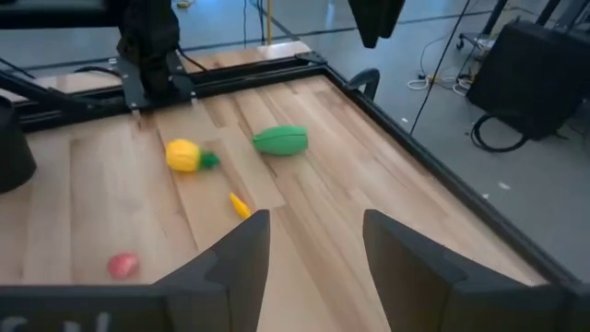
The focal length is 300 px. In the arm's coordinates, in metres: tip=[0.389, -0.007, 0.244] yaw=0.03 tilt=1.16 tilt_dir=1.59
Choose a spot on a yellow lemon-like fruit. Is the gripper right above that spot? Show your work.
Yellow lemon-like fruit: at (182, 156)
Going straight down, the gripper lands: below the picture
Gap right in the picture ≈ -0.165 m
Gap up in the picture ≈ 0.260 m
Picture right, in the arm's axes = (cos(yaw), sin(yaw)) = (cos(0.03), sin(0.03)) = (1.000, 0.030)
Picture up, in the arm's axes = (-sin(yaw), cos(yaw)) = (-0.030, 1.000)
Move = gap right × picture right + gap up × picture up = -0.165 × (1.000, 0.030) + 0.260 × (-0.030, 1.000) = (-0.173, 0.255) m
Goal = tip + move = (0.389, -0.007) + (-0.173, 0.255) = (0.216, 0.248) m
Distance to move = √((-0.173)² + 0.255²) = 0.308 m
Lined up (within 0.02 m)? 0.308 ≥ 0.02, so no
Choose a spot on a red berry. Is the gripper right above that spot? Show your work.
Red berry: at (123, 266)
Going straight down, the gripper lands: below the picture
Gap right in the picture ≈ -0.193 m
Gap up in the picture ≈ 0.095 m
Picture right, in the arm's axes = (cos(yaw), sin(yaw)) = (cos(0.03), sin(0.03)) = (1.000, 0.030)
Picture up, in the arm's axes = (-sin(yaw), cos(yaw)) = (-0.030, 1.000)
Move = gap right × picture right + gap up × picture up = -0.193 × (1.000, 0.030) + 0.095 × (-0.030, 1.000) = (-0.196, 0.089) m
Goal = tip + move = (0.389, -0.007) + (-0.196, 0.089) = (0.193, 0.082) m
Distance to move = √((-0.196)² + 0.089²) = 0.215 m
Lined up (within 0.02 m)? 0.215 ≥ 0.02, so no
